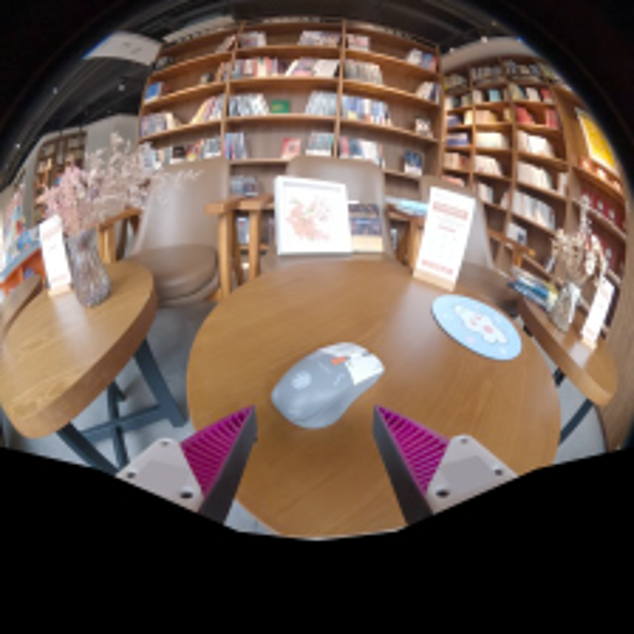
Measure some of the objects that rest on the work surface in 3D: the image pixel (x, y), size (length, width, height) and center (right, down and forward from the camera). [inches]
1. gray computer mouse: [321, 386], [4.3, 2.3, 1.5], [0.5, 2.6, 9.5] in

